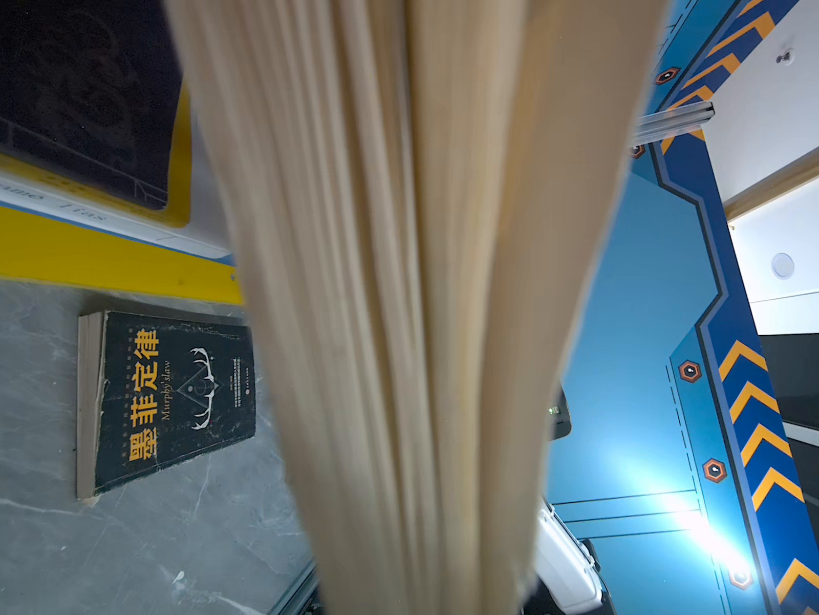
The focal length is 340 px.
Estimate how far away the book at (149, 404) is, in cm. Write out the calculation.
Real size ~ 19.8 cm
Endpoints: (78, 404), (255, 406)
Size in pixels = sqrt((255 - 78)**2 + (406 - 404)**2) = 177 px
Depth = focal length * real size / size in pixels = 340 * 19.8 / 177 = 38.0 cm
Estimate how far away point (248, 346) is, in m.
0.493
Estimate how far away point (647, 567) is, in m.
0.737
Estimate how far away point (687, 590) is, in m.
0.720
